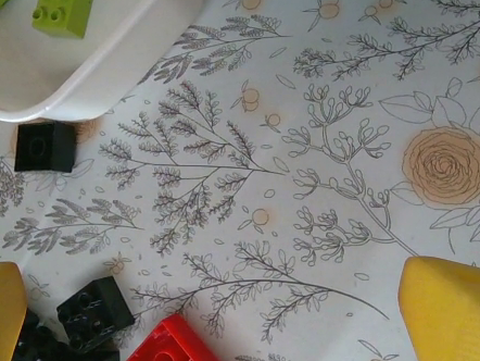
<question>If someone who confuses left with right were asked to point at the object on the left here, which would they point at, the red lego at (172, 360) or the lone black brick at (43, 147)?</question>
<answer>the red lego</answer>
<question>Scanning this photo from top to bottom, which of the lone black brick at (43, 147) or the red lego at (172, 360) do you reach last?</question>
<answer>the red lego</answer>
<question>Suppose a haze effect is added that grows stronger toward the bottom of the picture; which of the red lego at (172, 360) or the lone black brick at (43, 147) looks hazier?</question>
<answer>the red lego</answer>
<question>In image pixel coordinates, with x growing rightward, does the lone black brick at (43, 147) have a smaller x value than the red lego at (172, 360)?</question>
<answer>yes</answer>
